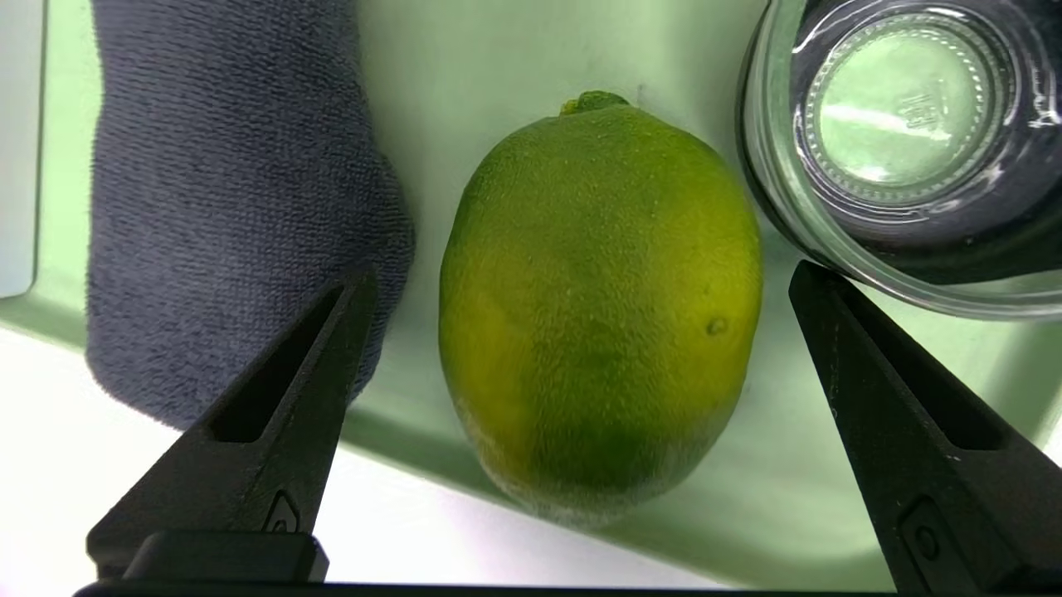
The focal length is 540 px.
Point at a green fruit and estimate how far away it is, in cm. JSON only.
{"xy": [602, 284], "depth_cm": 8.6}
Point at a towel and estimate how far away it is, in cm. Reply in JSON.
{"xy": [249, 204], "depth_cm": 11.0}
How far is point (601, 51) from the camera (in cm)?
14.2
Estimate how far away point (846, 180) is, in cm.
12.7
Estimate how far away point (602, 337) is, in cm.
8.6
